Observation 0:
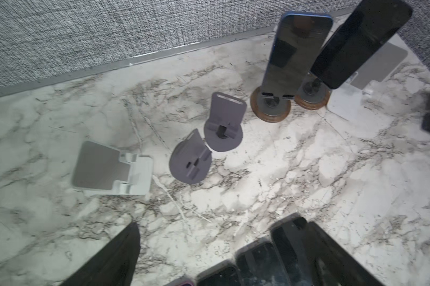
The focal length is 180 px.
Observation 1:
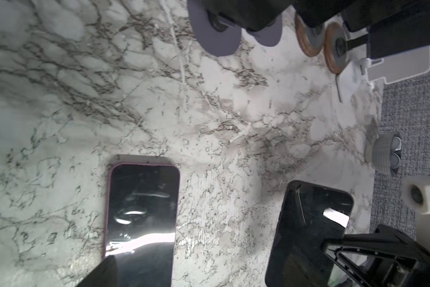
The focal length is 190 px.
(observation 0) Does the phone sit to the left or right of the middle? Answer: right
